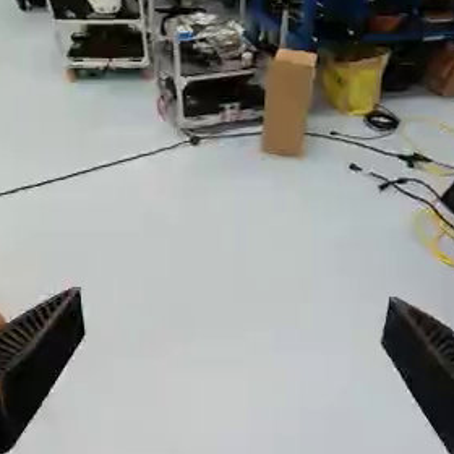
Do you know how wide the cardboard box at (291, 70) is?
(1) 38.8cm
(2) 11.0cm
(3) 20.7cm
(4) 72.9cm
3
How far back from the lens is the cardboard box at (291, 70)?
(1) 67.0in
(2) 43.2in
1
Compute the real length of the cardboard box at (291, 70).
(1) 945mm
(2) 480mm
2
